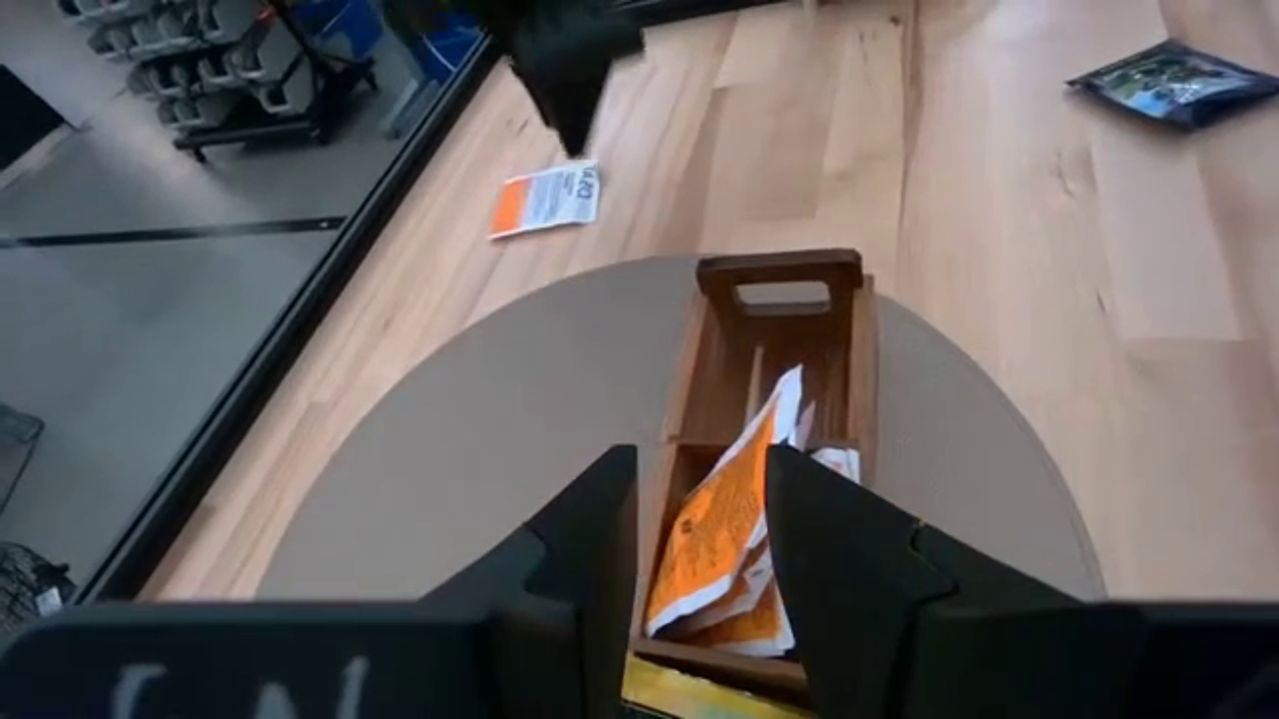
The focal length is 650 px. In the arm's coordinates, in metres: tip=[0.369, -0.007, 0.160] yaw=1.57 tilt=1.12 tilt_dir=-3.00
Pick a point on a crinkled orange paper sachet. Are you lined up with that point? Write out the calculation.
Crinkled orange paper sachet: at (710, 538)
Where the gripper would land if lowered straight down: (790, 688)
Error right in the image ≈ -0.016 m
Error up in the image ≈ 0.039 m
Image right, in the arm's axes = (cos(yaw), sin(yaw)) = (cos(1.57), sin(1.57)) = (0.001, 1.000)
Image up, in the arm's axes = (-sin(yaw), cos(yaw)) = (-1.000, 0.001)
Move = error right × image right + error up × image up = -0.016 × (0.001, 1.000) + 0.039 × (-1.000, 0.001) = (-0.039, -0.016) m
New position = tip + move = (0.369, -0.007) + (-0.039, -0.016) = (0.330, -0.023) m
Distance to move = √((-0.039)² + (-0.016)²) = 0.042 m
Lined up (within 0.02 m)? 0.042 ≥ 0.02, so no
